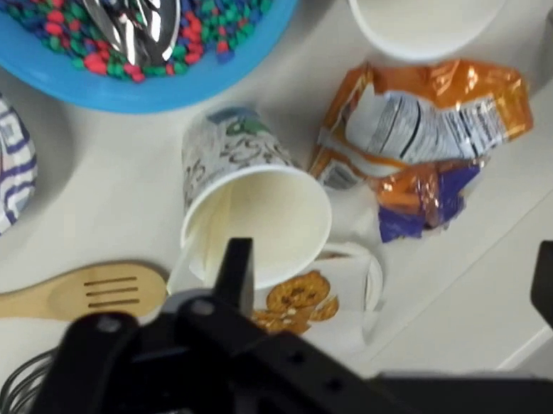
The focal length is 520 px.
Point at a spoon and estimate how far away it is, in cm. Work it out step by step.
Location: (160, 11)
Opposite edges: (87, 9), (180, 9)
Apparent size = 180 − 87 = 93 px
Physical size ≈ 4.6 cm
Distance = focal length × physical size / apparent size = 520 × 4.6 / 93 = 25.7 cm
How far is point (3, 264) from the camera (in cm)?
38.9
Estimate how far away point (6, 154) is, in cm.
32.0
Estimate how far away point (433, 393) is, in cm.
9.3
